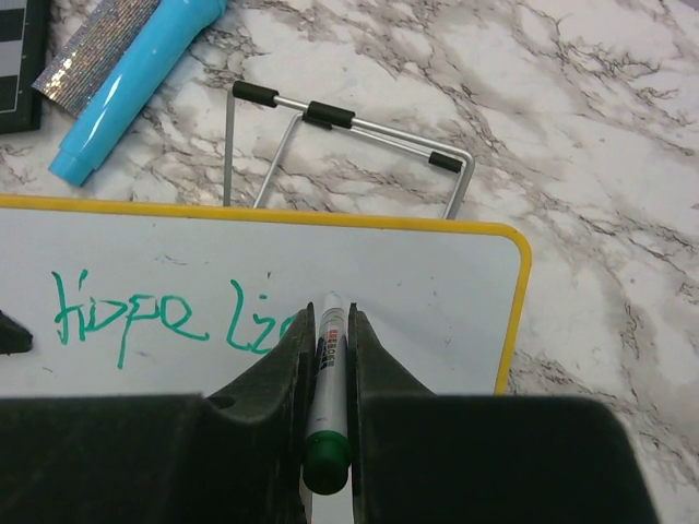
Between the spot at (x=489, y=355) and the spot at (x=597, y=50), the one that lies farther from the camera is the spot at (x=597, y=50).
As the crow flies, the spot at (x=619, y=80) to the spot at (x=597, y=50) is 3.4 centimeters.
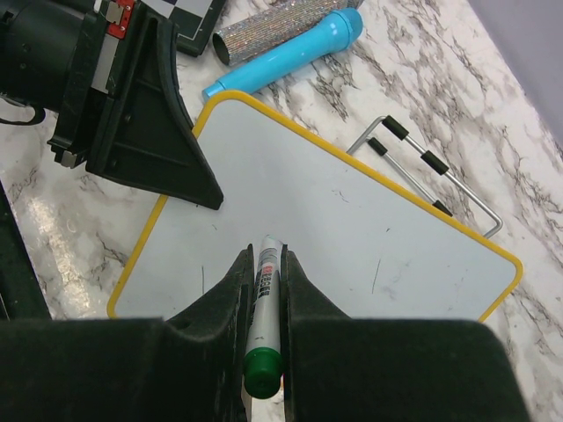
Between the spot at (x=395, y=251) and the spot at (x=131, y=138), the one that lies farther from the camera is the spot at (x=395, y=251).
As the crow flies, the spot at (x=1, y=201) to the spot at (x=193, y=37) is 26.6 centimeters.
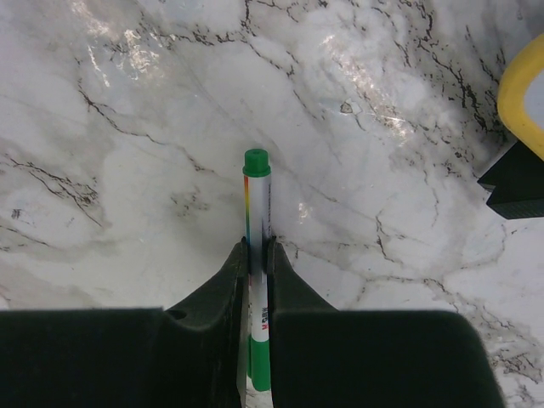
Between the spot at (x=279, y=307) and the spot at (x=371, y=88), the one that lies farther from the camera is the spot at (x=371, y=88).
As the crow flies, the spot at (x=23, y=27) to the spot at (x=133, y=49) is 3.4 centimeters.
